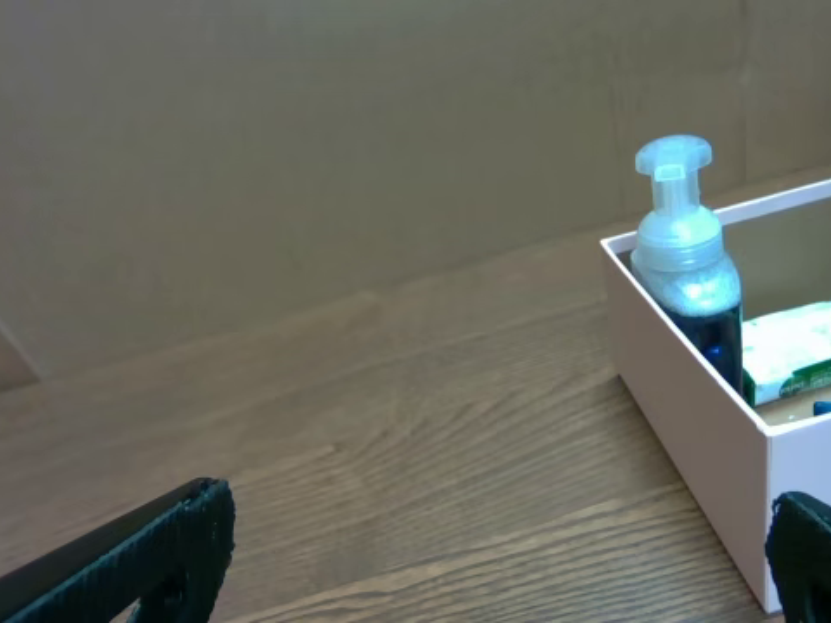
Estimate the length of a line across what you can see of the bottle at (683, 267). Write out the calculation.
Real span ≈ 4.6 cm
Edges: (638, 278), (729, 258)
Span in the image = √((729 - 638)² + (278 - 258)²) = 93 px
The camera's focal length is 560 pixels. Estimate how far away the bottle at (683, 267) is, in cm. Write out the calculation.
Depth = focal length × real span / span in the image = 560 × 4.6 / 93 = 27.7 cm
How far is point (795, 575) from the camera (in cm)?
8.7
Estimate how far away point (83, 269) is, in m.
0.544
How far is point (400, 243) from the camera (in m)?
0.591
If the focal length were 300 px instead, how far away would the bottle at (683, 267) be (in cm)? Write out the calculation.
Depth = focal length × real span / span in the image = 300 × 4.6 / 93 = 14.8 cm
